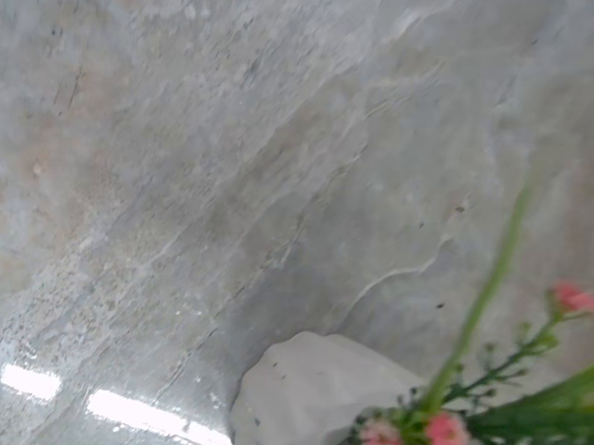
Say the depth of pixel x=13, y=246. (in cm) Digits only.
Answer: 18.4
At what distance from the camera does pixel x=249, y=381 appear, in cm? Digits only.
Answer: 22.1
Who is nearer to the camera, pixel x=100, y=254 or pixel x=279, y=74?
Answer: pixel x=100, y=254
